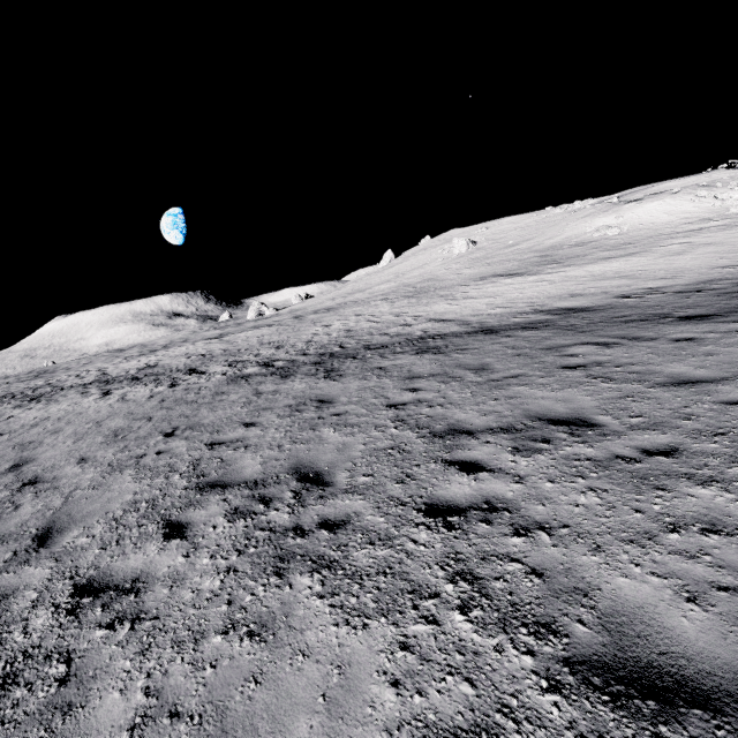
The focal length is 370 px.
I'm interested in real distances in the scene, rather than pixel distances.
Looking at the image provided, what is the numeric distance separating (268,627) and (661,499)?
157 inches

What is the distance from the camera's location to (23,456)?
10.6 metres

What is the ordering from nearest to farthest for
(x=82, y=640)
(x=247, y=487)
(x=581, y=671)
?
(x=581, y=671)
(x=82, y=640)
(x=247, y=487)

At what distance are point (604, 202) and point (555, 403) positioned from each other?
53360mm

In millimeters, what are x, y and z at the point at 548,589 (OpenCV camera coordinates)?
(1469, 1809, 3023)

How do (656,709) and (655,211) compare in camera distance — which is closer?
(656,709)

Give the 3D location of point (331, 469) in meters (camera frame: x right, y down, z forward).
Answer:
(-0.60, 1.60, 5.87)

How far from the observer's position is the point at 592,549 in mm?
3328

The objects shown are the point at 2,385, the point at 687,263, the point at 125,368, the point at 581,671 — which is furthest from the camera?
the point at 2,385

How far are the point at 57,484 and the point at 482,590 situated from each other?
28.9 feet

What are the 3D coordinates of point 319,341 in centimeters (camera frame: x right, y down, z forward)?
(-295, -163, 2222)

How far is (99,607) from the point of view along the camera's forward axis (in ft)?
12.8

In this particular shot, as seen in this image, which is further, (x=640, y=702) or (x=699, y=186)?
(x=699, y=186)

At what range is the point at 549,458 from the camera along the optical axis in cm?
492

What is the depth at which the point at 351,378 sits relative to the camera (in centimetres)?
1166

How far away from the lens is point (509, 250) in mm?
43594

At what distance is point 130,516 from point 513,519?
557cm

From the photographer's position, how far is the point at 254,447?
24.6 feet

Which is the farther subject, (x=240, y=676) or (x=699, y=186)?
(x=699, y=186)

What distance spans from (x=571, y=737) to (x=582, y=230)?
1758 inches

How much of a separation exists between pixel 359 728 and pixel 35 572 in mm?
4890

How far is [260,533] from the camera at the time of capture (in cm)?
459

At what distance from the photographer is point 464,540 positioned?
377cm
